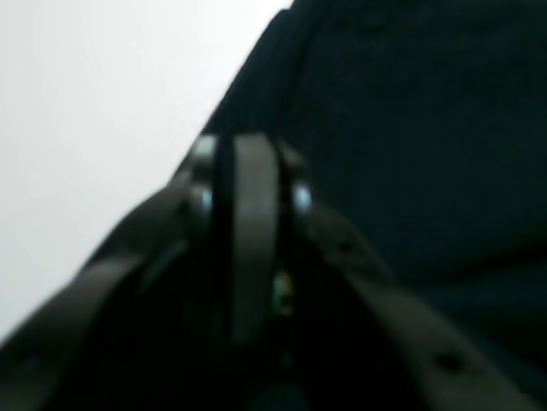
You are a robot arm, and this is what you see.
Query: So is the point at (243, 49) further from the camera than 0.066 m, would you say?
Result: Yes
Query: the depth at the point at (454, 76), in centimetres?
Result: Roughly 17 cm
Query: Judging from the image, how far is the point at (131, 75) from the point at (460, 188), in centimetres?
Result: Roughly 11 cm
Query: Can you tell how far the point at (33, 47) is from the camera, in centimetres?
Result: Roughly 15 cm
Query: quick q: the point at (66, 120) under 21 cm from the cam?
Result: Yes
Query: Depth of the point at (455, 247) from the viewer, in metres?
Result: Roughly 0.15 m
